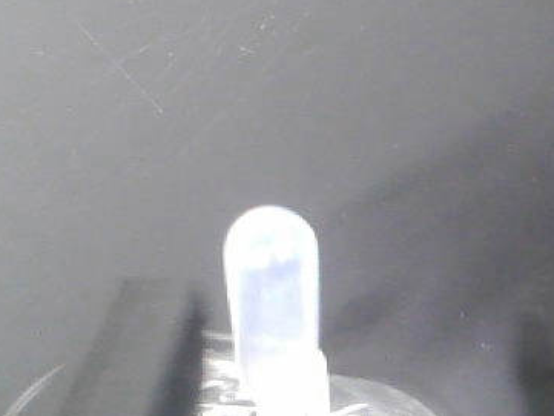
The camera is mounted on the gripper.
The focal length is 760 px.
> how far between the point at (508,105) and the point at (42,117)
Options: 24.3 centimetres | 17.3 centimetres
17.3 centimetres
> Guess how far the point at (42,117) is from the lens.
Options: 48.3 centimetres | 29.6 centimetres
29.6 centimetres
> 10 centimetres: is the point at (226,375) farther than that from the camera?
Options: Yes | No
Yes
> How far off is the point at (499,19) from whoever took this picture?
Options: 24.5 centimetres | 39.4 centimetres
24.5 centimetres
